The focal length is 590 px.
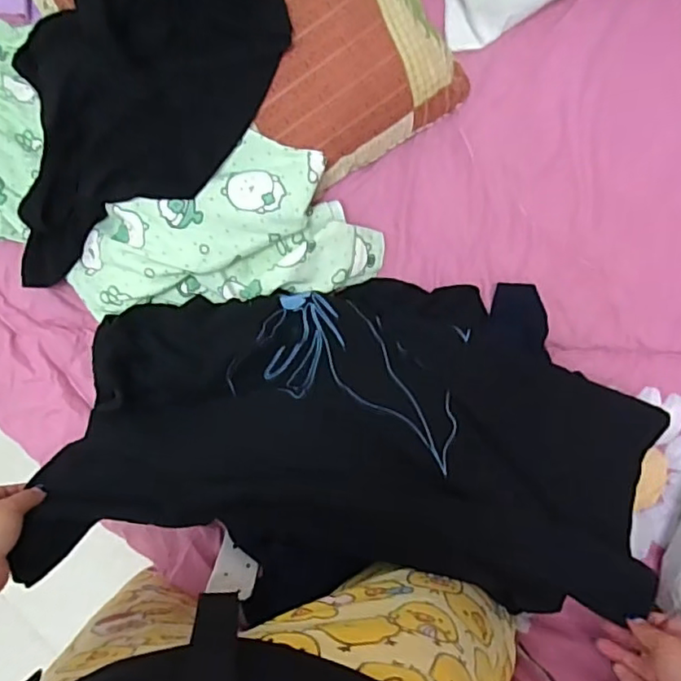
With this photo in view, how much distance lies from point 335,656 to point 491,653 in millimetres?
179

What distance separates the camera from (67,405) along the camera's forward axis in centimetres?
64.5

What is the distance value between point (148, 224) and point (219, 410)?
0.662 ft

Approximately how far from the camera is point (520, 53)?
667 mm

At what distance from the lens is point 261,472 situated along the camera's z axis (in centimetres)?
59.6

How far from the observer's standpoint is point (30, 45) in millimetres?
648

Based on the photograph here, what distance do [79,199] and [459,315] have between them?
0.422 metres

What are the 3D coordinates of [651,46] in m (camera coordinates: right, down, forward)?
(0.321, -0.305, 0.663)

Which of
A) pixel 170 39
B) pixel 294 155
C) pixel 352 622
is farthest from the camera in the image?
pixel 294 155

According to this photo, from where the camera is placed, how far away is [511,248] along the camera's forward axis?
2.141ft

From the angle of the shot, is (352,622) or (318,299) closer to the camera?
(352,622)

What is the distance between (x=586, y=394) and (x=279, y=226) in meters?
0.348

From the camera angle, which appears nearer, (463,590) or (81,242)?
(463,590)

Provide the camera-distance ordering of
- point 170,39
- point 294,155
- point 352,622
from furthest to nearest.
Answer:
point 294,155, point 170,39, point 352,622

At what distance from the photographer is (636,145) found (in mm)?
658

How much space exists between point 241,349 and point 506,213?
0.316m

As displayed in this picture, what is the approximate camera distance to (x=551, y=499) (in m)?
0.592

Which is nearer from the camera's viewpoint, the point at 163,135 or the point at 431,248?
the point at 163,135

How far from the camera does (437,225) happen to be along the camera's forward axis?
65.4 cm

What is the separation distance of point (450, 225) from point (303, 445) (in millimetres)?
282

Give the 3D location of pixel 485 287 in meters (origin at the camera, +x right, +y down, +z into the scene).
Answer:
(0.152, -0.054, 0.649)

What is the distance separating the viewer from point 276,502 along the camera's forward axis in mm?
590

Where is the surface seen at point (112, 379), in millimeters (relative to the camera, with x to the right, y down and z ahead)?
(-232, 40, 587)
